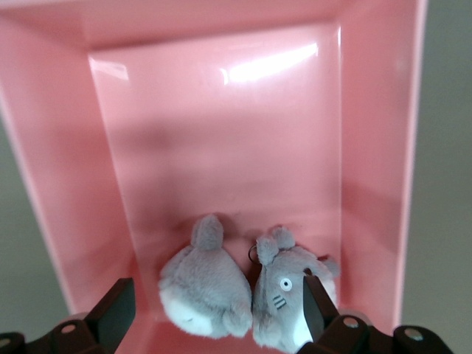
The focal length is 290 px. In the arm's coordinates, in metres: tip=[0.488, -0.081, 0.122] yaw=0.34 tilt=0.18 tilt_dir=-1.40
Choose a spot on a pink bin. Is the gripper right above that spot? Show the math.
Pink bin: pixel (221, 140)
Going straight down, the gripper lands at: (229, 202)
Offset right in the image ≈ -0.006 m
Offset up in the image ≈ 0.062 m
Image right, in the arm's axes = (cos(yaw), sin(yaw)) = (cos(0.34), sin(0.34)) = (0.943, 0.333)
Image up, in the arm's axes = (-sin(yaw), cos(yaw)) = (-0.333, 0.943)
Move = offset right × image right + offset up × image up = -0.006 × (0.943, 0.333) + 0.062 × (-0.333, 0.943) = (-0.026, 0.056) m
Goal = tip + move = (0.488, -0.081) + (-0.026, 0.056) = (0.462, -0.025) m
Length of the move = √((-0.026)² + 0.056²) = 0.062 m
Lined up (within 0.02 m)? 0.062 ≥ 0.02, so no
